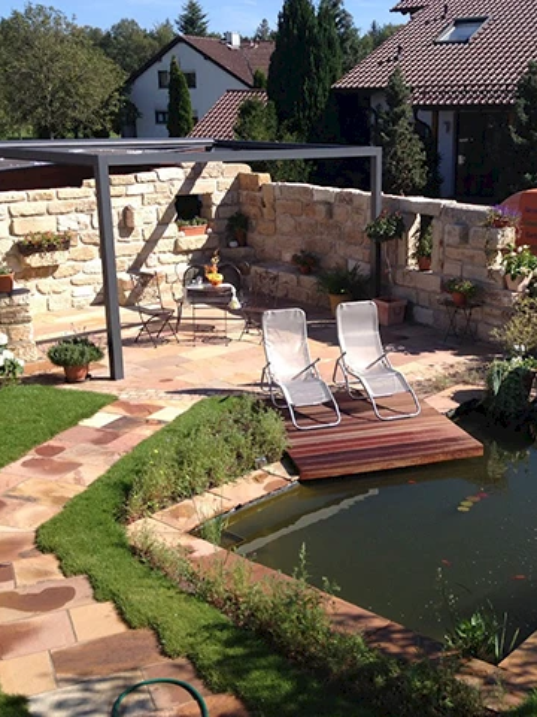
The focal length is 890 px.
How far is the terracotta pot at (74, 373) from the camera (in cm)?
954.7
